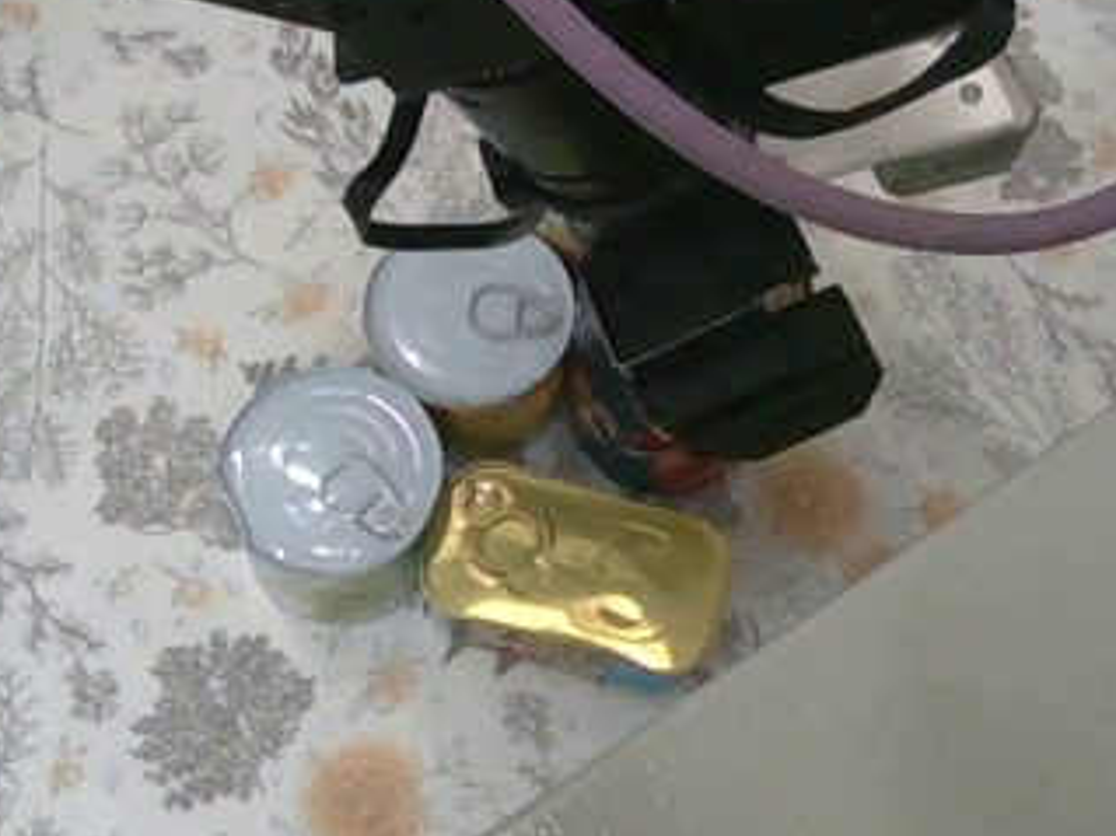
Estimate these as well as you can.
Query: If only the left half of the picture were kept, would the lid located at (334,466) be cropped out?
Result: No
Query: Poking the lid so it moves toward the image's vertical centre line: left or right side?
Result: Left
